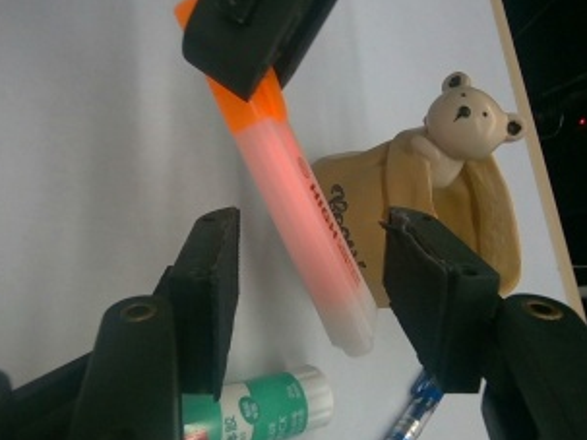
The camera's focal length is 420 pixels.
Q: which one closer to camera, the blue pen near (411, 411) or the green-and-white glue stick near (272, 400)?
A: the green-and-white glue stick
Q: What distance separates the blue pen near (411, 411) from the green-and-white glue stick near (272, 400)?
A: 0.105 m
Q: Quick one: the point at (518, 204) nearer the lens than the highlighter near (305, 218)? Return a boolean.
A: false
Q: Hey, which is nearer the camera, the point at (12, 231) or the point at (202, 95)?
A: the point at (12, 231)
Q: Estimate the distance between the camera and the point at (39, 311).
A: 0.134 m
Q: How far away does the point at (140, 241) sit from the point where this was shot?
A: 0.162 m
Q: I want to know how far the point at (92, 99) is from the camera.
A: 0.164 m
